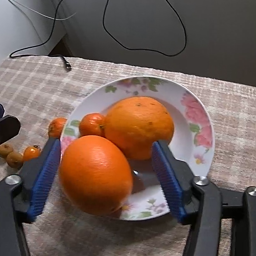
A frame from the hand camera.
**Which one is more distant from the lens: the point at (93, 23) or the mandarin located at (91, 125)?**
The point at (93, 23)

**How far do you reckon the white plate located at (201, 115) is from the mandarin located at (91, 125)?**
Around 12.8 cm

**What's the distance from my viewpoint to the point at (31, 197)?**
Around 7.2 cm

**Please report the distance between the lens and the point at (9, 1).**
Around 38.2 cm

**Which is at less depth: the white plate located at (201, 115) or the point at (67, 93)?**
The white plate located at (201, 115)

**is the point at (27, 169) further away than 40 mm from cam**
Yes

